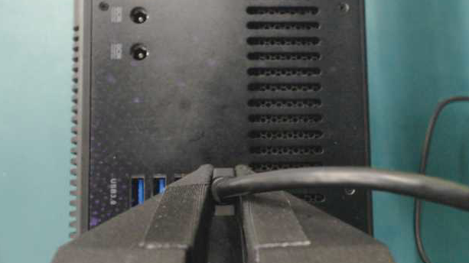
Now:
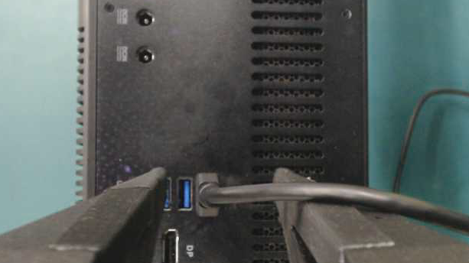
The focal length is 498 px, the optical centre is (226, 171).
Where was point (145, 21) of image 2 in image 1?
[140, 18]
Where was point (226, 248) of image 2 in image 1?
[223, 248]
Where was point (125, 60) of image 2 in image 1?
[119, 57]
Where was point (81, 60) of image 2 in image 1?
[75, 59]
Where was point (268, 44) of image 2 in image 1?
[264, 39]
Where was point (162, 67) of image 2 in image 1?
[156, 64]
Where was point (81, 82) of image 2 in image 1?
[75, 80]
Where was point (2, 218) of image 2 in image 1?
[11, 231]
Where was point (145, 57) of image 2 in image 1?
[140, 55]
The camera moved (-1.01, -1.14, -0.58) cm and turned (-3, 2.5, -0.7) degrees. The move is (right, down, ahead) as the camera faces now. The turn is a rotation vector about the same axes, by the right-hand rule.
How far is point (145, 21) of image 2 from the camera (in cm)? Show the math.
Same point in image 1: (140, 18)
Lens distortion: small
Without the rotation = (140, 18) rotated by (3, -2.5, 0.7) degrees = (118, -14)
Disparity in y = -14 − 21 = -35 px
Pixels from centre = -14 − 171 = -185 px
Depth = (focal length × move down − pixels from centre × move ahead) / disparity = (498 × (-1.14) − (-185) × (-0.58)) / (-35) = (-567.72 − 107.3) / (-35) = -675.02 / (-35) = 19.3 cm
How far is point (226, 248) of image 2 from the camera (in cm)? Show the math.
Same point in image 1: (223, 248)
Lens distortion: small
Without the rotation = (223, 248) rotated by (3, -2.5, 0.7) degrees = (201, 221)
Disparity in y = 221 − 248 = -27 px
Pixels from centre = 221 − 171 = 50 px
Depth = (focal length × move down − pixels from centre × move ahead) / disparity = (498 × (-1.14) − 50 × (-0.58)) / (-27) = (-567.72 − (-29)) / (-27) = -538.72 / (-27) = 20.0 cm
